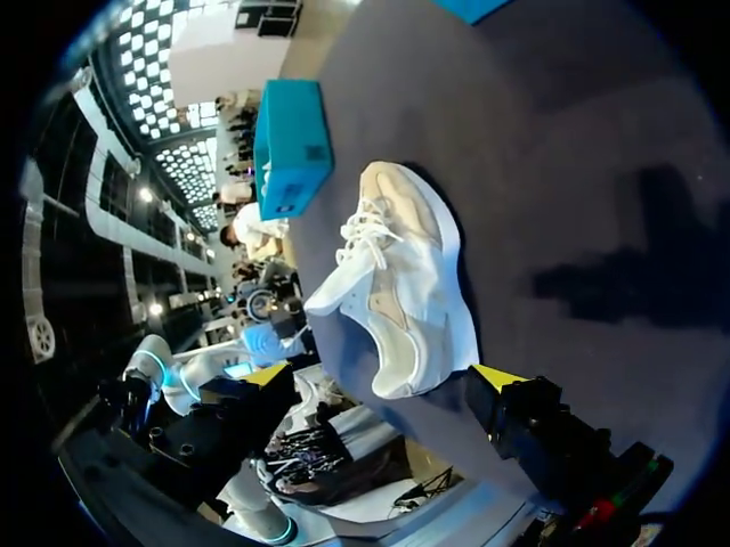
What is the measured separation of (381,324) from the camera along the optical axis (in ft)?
0.94

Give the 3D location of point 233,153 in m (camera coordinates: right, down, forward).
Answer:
(-4.184, -3.595, 5.155)

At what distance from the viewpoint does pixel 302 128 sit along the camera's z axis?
0.45 metres

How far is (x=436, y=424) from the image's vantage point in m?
0.37

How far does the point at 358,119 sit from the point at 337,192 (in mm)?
175

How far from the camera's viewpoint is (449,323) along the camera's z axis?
249 millimetres

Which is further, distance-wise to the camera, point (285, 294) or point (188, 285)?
point (188, 285)

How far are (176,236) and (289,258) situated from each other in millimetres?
6368

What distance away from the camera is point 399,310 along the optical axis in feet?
0.73

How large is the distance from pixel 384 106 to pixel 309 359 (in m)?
3.54

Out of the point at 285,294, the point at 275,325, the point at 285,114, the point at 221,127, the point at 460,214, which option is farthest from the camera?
the point at 221,127

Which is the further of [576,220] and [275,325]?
[275,325]

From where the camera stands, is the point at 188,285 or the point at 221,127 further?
the point at 188,285

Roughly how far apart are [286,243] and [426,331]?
2291 millimetres

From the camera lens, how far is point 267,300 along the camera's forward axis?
3152 millimetres

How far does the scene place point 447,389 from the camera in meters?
0.33

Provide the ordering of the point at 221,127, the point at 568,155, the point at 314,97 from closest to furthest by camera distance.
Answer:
the point at 568,155
the point at 314,97
the point at 221,127

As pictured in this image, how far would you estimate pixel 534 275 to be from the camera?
0.19 m

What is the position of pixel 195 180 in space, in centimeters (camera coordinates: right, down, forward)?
(-562.1, -301.9, 519.8)

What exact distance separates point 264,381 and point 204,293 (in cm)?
804.6

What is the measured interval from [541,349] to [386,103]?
0.38 metres

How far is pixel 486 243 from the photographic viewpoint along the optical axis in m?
0.23

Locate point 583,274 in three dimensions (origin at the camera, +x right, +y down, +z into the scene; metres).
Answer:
(0.167, -0.005, 0.146)
